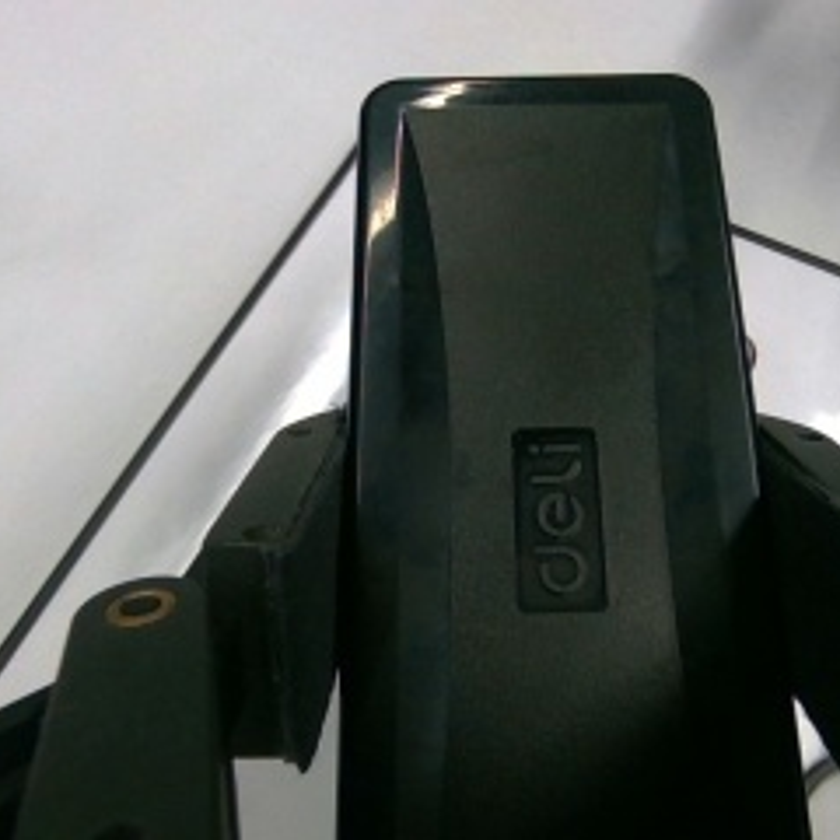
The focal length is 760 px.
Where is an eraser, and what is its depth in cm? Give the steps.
Pixel: (551, 435)
Opposite edges: (351, 456), (754, 456)
Span in the image = 754 − 351 = 403 px
Real span ≈ 4.4 cm
Depth = focal length × real span / span in the image = 760 × 4.4 / 403 = 8.3 cm
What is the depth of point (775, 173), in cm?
23.6
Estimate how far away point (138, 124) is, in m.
0.225
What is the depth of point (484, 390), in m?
0.084
